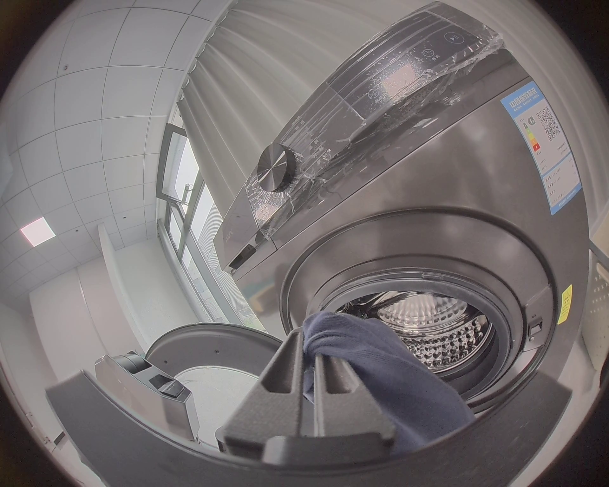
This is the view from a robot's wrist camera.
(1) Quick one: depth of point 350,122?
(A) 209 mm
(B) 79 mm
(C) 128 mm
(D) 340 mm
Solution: (C)
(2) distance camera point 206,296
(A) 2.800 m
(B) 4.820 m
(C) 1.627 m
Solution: (A)
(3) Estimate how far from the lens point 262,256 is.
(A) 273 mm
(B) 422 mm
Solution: (A)
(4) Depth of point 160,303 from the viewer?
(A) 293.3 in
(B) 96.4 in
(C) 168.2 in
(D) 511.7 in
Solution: (B)
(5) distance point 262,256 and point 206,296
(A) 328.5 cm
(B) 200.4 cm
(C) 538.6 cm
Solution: (A)
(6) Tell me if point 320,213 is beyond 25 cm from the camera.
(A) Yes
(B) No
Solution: (B)
